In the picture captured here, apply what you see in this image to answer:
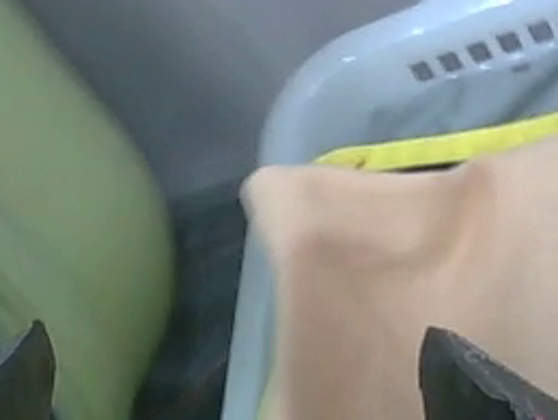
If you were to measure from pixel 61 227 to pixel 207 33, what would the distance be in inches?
7.45

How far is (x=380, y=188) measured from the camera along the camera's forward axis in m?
0.225

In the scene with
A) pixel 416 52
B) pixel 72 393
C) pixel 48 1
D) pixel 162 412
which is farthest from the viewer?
pixel 48 1

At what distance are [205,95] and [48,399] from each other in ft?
0.977

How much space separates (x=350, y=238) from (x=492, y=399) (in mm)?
112

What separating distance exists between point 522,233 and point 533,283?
14mm

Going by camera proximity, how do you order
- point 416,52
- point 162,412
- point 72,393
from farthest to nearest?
1. point 416,52
2. point 162,412
3. point 72,393

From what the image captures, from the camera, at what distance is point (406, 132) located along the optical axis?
293 millimetres

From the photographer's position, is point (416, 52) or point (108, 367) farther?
point (416, 52)

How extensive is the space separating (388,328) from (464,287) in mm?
22

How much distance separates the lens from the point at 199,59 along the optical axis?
0.407m

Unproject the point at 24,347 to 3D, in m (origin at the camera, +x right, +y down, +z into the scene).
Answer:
(-0.040, 0.022, 0.131)

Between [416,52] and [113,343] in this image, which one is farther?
[416,52]

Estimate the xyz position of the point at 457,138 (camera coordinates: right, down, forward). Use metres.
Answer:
(0.050, -0.020, 0.241)

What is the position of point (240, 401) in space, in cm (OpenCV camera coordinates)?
(-1.1, 5.6, 24.3)

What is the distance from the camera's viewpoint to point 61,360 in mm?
217

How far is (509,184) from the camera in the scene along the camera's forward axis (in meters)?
0.220

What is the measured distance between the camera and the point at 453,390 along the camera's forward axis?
12.6 centimetres

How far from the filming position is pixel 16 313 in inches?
8.19

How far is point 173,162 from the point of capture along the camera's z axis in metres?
0.470

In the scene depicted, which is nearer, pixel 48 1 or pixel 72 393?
pixel 72 393

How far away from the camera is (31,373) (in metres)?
0.130

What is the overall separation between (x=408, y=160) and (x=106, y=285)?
9.3cm
